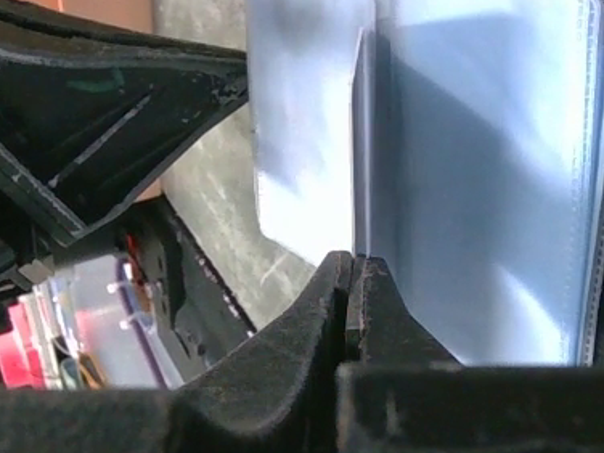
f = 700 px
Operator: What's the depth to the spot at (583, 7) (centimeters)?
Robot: Its depth is about 11.4 cm.
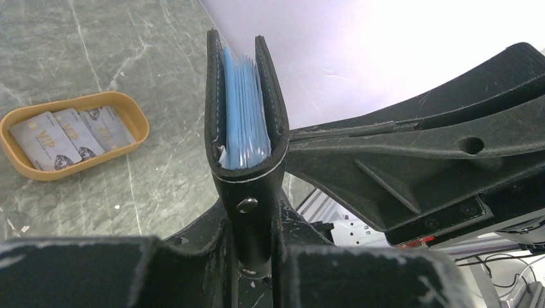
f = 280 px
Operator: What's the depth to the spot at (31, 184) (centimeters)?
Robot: Its depth is about 38.0 cm.
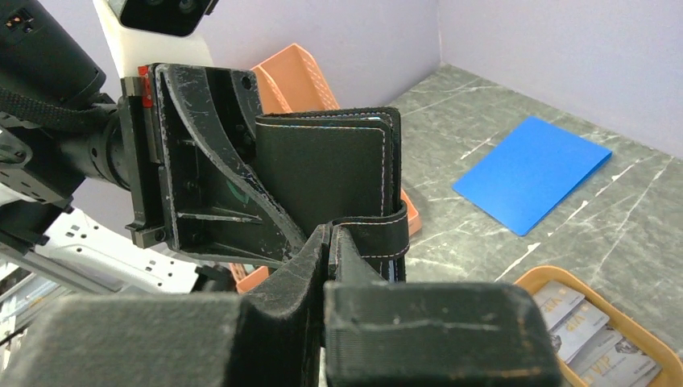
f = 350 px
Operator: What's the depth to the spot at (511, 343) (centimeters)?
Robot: Its depth is about 3.1 cm.
